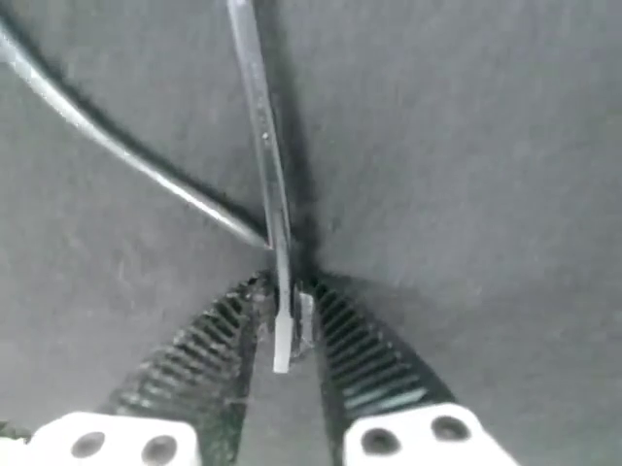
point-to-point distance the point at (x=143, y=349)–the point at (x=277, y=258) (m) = 0.07
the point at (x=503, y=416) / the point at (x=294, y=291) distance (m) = 0.07
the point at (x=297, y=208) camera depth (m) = 0.11
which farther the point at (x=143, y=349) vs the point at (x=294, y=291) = point at (x=143, y=349)
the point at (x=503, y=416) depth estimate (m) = 0.13
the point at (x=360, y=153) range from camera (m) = 0.09
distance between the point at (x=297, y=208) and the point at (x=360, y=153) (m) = 0.02
